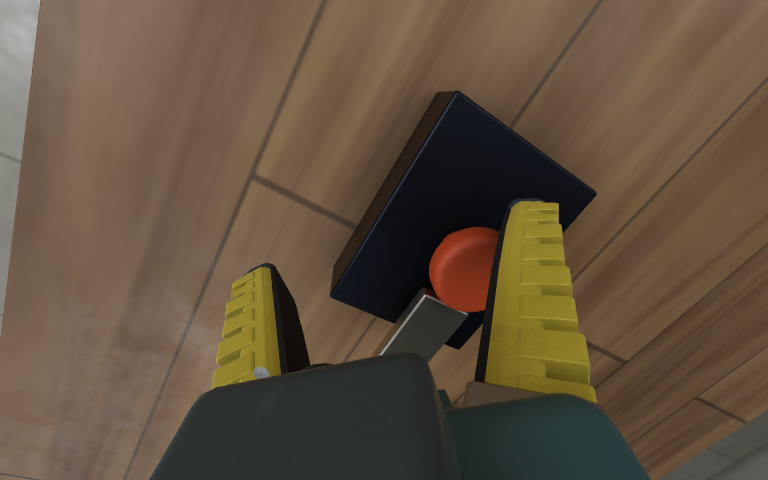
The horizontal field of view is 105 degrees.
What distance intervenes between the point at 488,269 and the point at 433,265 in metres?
0.026

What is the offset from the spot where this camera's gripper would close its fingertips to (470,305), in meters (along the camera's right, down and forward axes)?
(0.040, 0.024, 0.005)

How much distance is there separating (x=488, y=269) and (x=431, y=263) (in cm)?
2.7

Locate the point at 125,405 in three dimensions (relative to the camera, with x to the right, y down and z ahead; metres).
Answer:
(-0.216, 0.138, 0.248)

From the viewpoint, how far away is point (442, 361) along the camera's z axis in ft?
0.848

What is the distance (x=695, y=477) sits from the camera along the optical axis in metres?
2.009

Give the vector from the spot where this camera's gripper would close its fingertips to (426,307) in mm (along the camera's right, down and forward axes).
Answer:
(19, 26, 11)

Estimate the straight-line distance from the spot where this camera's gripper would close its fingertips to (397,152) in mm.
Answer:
71

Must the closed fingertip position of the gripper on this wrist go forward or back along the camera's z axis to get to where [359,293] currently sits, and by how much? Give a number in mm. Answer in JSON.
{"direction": "forward", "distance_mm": 35}

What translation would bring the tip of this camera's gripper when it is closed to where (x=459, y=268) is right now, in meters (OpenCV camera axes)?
(0.032, 0.005, -0.005)

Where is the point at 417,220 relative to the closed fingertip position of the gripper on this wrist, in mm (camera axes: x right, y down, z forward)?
(15, -19, 18)

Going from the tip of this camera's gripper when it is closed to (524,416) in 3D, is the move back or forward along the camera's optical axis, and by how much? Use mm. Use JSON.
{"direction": "back", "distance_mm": 98}

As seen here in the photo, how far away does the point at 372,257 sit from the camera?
168 millimetres

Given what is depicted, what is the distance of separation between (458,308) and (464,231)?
39 millimetres

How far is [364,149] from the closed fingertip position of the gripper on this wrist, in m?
0.072

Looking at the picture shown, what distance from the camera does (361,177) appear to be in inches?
7.19

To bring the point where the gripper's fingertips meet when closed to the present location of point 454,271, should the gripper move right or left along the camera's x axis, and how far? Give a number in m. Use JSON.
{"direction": "right", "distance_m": 0.030}

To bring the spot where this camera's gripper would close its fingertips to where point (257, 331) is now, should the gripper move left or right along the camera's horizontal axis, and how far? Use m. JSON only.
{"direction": "left", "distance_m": 0.045}

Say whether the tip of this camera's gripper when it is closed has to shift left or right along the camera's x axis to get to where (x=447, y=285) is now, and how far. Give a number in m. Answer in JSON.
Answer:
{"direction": "right", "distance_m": 0.027}

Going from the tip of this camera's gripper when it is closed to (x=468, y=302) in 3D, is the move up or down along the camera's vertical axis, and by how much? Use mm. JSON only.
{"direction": "down", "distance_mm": 22}
